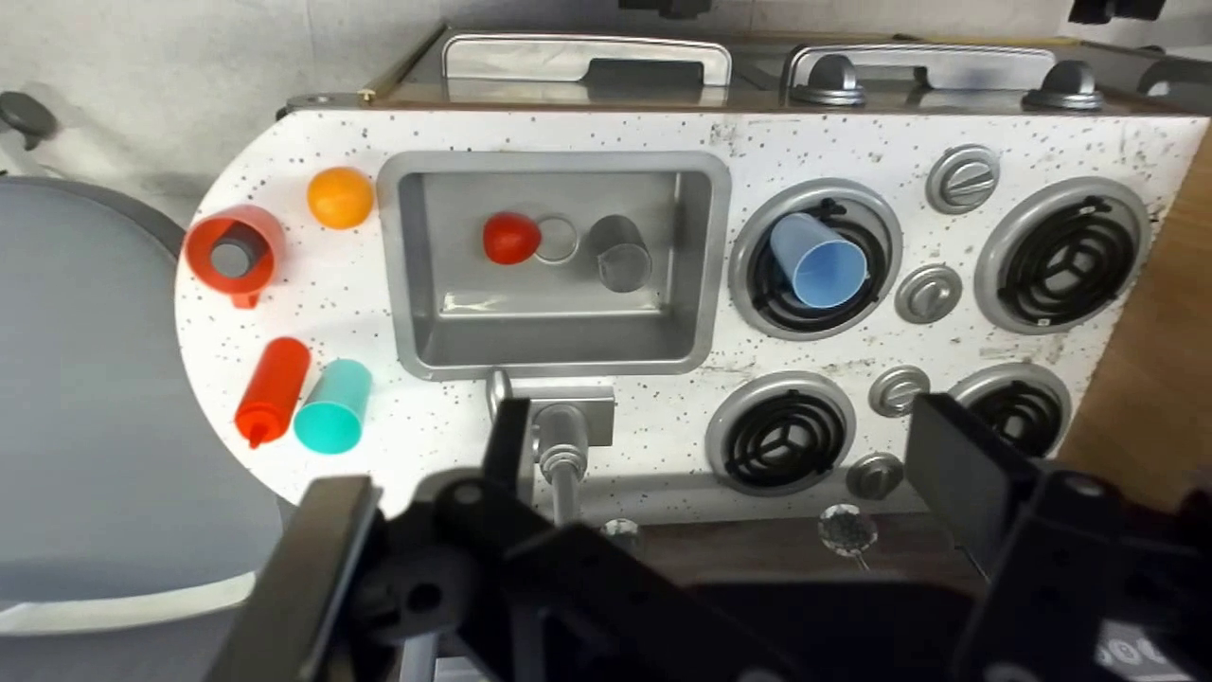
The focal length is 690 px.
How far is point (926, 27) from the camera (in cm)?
96.0
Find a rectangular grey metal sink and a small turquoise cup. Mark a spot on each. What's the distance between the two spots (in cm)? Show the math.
Rectangular grey metal sink: pixel (558, 161), depth: about 48.3 cm
Small turquoise cup: pixel (334, 407), depth: about 48.9 cm
Gap across the image: about 23.3 cm
Depth gap = 48.9 - 48.3 = 0.6 cm
Total distance = sqrt(gap across the image^2 + depth gap^2) = sqrt(23.3^2 + 0.6^2) = 23.3 cm
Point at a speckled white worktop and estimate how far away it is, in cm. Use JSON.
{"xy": [425, 416], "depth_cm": 56.9}
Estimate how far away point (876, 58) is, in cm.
54.4
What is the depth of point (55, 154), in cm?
97.5
